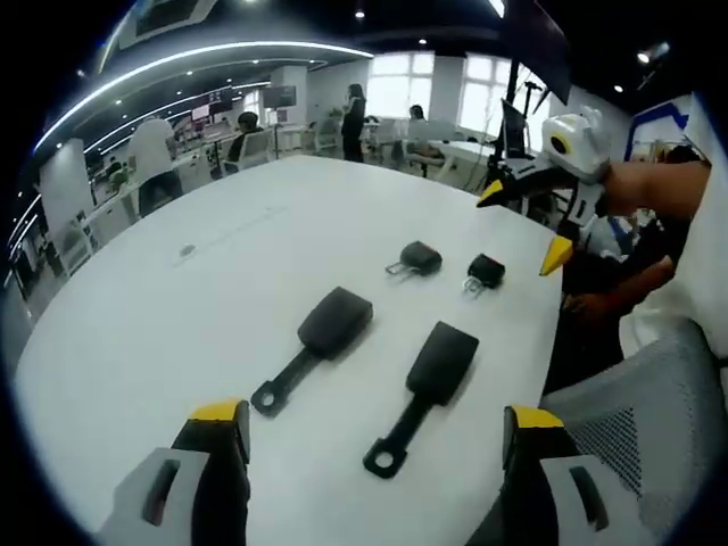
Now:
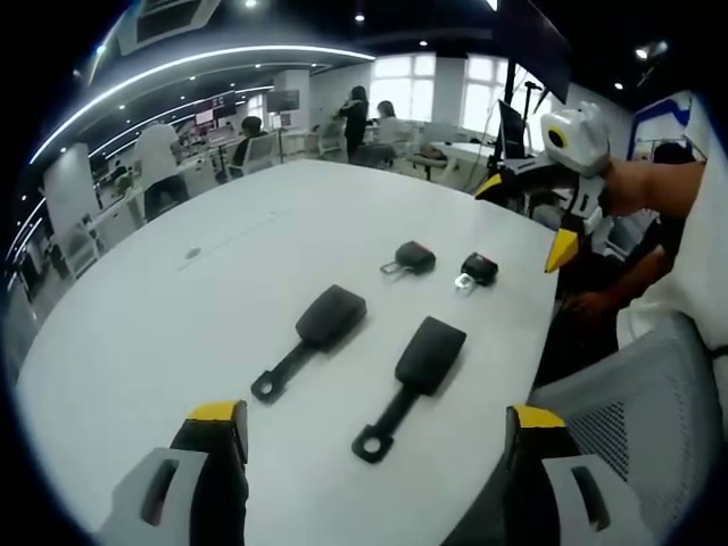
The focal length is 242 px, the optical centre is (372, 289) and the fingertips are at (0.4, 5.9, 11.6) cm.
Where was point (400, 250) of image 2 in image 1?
[406, 250]
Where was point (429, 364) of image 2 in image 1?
[442, 372]
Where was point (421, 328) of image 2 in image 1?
[432, 334]
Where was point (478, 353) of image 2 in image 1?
[488, 359]
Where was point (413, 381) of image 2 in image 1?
[425, 391]
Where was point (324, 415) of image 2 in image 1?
[332, 428]
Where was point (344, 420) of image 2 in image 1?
[353, 433]
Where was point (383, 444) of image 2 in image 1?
[396, 458]
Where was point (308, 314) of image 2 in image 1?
[311, 318]
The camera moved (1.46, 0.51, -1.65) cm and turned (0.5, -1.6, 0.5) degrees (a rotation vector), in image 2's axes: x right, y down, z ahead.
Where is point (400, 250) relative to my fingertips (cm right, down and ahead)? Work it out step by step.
Match in image 1: (406, 250)
Lens distortion: too large to triangulate
Estimated depth ≈ 35.4 cm
Right of the camera ≈ 4.3 cm
Down from the camera ≈ -5.8 cm
From the fingertips = (right, down, depth) − fingertips = (4.3, -5.8, 35.4) − (0.4, 5.9, 11.6) = (3.9, -11.7, 23.8) cm
Between the fingers? no
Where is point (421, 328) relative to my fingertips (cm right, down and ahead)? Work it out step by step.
Match in image 1: (432, 334)
Lens distortion: small
With the camera's turn undone = (432, 334) rotated by (-0.5, 1.6, -0.5) degrees = (440, 336)
Disparity in x = 440 − 421 = 19 px
Pixels from centre = 440 − 372 = 68 px
Depth = (focal length × move right − pixels from centre × move ahead) ÷ disparity = (242 × 1.46 − 68 × (-1.65)) ÷ 19 = (353.32 − (-112.2)) ÷ 19 = 465.52 ÷ 19 = 24.5 cm
Right of the camera = (x − centre x) × depth ÷ focal length = (421 − 372) × 24.5 ÷ 242 = 5.0 cm
Down from the camera = (y − centre y) × depth ÷ focal length = (328 − 289) × 24.5 ÷ 242 = 3.9 cm
From the fingertips = (right, down, depth) − fingertips = (5.0, 3.9, 24.5) − (0.4, 5.9, 11.6) = (4.6, -2.0, 12.9) cm
Between the fingers? no
